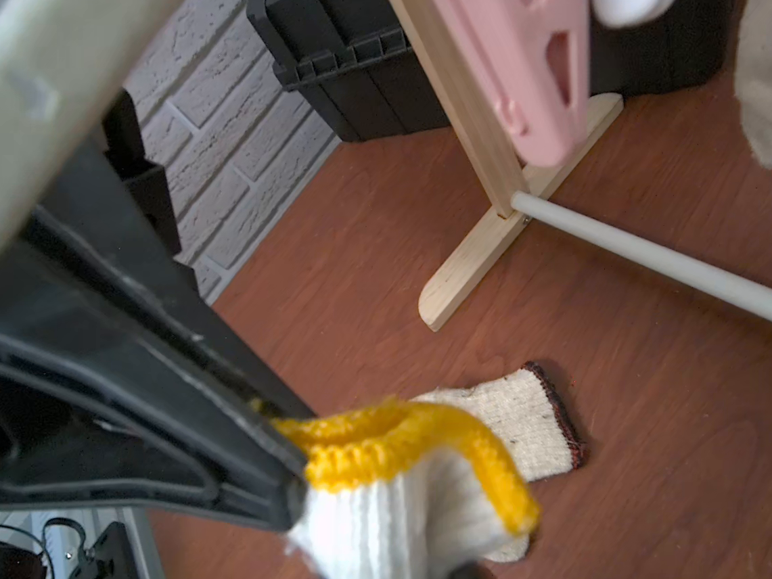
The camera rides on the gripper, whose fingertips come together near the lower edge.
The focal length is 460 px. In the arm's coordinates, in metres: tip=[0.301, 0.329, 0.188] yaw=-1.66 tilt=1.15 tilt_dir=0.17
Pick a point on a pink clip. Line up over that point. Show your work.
Pink clip: at (513, 8)
Spot straight below the gripper: (405, 574)
Error right in the picture ≈ 0.051 m
Error up in the picture ≈ 0.082 m
Picture right, in the arm's axes = (cos(yaw), sin(yaw)) = (cos(-1.66), sin(-1.66)) = (-0.089, -0.996)
Picture up, in the arm's axes = (-sin(yaw), cos(yaw)) = (0.996, -0.089)
Move = error right · picture right + error up · picture up = 0.051 · (-0.089, -0.996) + 0.082 · (0.996, -0.089) = (0.077, -0.058) m
Target = tip + move = (0.301, 0.329) + (0.077, -0.058) = (0.378, 0.271) m
Length of the move = √(0.077² + (-0.058)²) = 0.096 m
Lined up before moving (within 0.02 m)? 0.096 ≥ 0.02, so no
